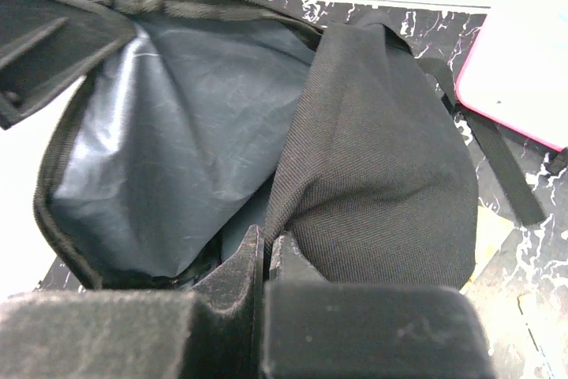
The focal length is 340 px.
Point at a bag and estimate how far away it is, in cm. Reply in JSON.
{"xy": [259, 118], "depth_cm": 24.4}
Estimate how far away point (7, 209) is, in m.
0.57
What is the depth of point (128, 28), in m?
0.19
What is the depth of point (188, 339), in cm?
3.5
